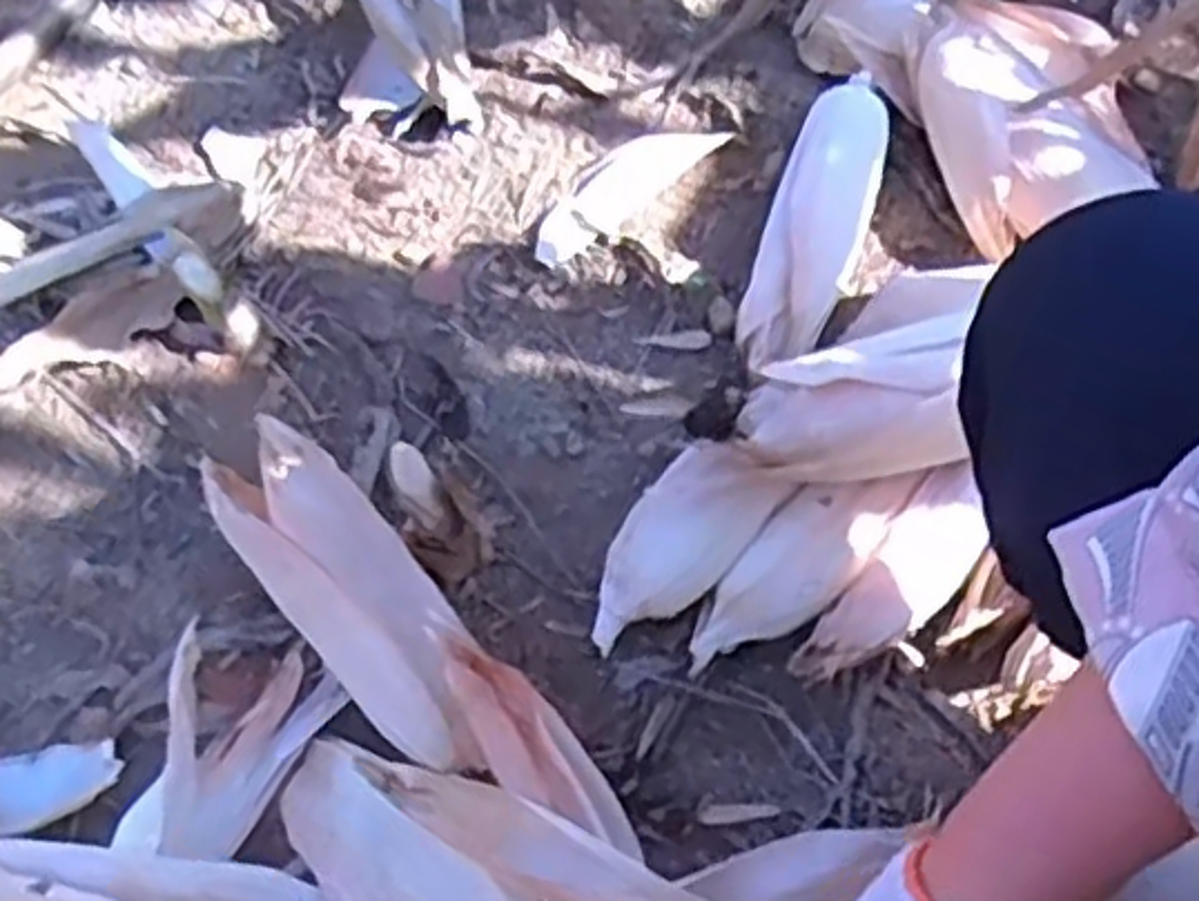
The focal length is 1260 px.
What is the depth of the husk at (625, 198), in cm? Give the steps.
Edge pixels: (545, 267), (704, 132)
Real size: about 14.1 cm
Size in pixels = sqrt((704 - 545)^2 + (267 - 132)^2) = 209 px
Depth = focal length * real size / size in pixels = 1260 * 14.1 / 209 = 85.0 cm
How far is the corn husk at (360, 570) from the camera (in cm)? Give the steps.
Edge pixels: (209, 458), (458, 770)
Real size: about 22.2 cm
Size in pixels = sqrt((458 - 209)^2 + (770 - 458)^2) = 399 px
Depth = focal length * real size / size in pixels = 1260 * 22.2 / 399 = 70.1 cm
